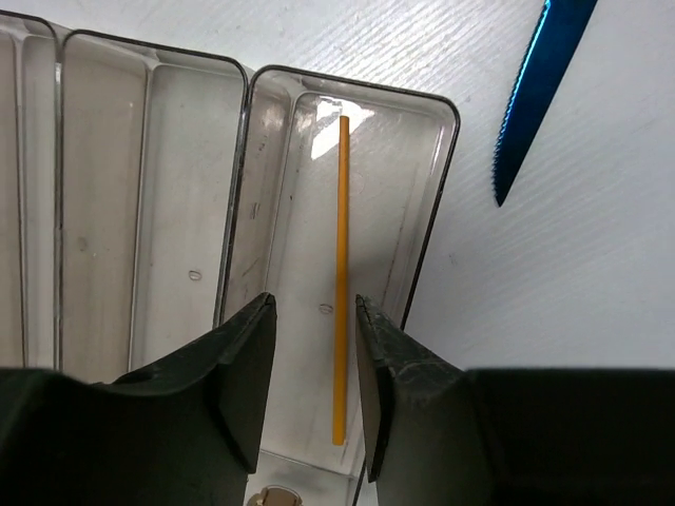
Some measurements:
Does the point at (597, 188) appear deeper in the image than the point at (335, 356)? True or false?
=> false
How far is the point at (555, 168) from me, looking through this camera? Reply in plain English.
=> Close to 19.6 centimeters.
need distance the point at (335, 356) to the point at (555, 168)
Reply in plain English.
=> Somewhere around 15.1 centimeters.
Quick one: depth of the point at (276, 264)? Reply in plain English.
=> The point at (276, 264) sits about 23.3 centimeters away.
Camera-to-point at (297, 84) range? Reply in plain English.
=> About 20.4 centimeters from the camera.
